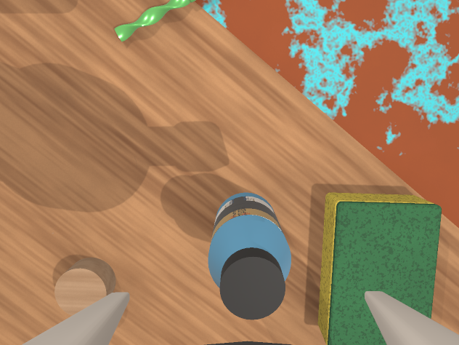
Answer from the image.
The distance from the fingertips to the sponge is 152 millimetres.
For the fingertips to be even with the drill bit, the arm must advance 158 millimetres.
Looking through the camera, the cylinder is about 274 millimetres away.
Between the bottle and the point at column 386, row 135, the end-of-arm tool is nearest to the bottle.
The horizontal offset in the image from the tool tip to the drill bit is 63 millimetres left.
